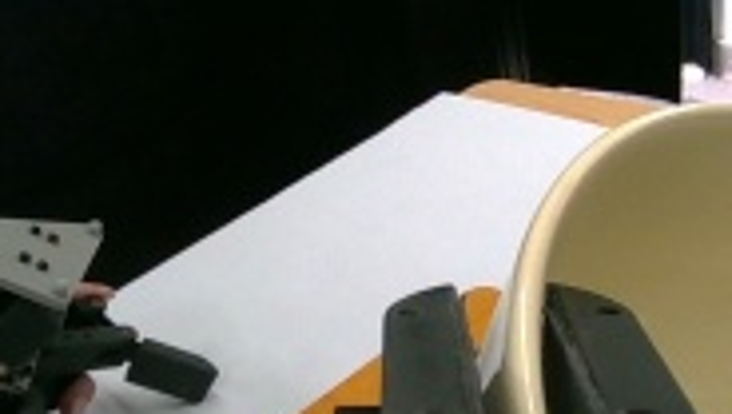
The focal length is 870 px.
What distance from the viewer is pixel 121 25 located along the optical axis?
1.325m

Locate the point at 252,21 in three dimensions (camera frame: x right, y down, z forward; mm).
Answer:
(-180, -296, 1467)

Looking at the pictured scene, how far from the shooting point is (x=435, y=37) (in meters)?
1.608

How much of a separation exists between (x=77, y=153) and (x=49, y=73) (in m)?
0.118

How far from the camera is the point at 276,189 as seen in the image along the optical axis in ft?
5.132

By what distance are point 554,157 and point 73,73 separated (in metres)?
0.915

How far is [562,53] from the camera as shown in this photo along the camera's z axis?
1623 mm

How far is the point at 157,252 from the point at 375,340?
1053mm

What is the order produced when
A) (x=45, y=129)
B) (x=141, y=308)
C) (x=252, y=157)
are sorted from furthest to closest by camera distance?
1. (x=252, y=157)
2. (x=45, y=129)
3. (x=141, y=308)

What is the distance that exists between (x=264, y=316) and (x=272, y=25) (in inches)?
42.25

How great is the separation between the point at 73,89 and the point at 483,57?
2.487 ft

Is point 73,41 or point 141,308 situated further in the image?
point 73,41

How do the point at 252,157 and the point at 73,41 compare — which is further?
the point at 252,157

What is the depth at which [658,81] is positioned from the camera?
152.2cm

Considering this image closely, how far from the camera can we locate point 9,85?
1236mm

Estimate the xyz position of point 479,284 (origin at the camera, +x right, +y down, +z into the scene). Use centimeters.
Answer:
(6.2, 4.2, 46.2)

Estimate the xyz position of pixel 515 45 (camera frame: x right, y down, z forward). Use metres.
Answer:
(0.286, -0.300, 1.665)

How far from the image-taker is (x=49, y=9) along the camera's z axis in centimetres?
125.3

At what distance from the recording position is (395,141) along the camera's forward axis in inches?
25.44

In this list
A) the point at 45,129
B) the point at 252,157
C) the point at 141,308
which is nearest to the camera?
the point at 141,308

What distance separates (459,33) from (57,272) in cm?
137.6

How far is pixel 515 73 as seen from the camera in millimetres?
1679
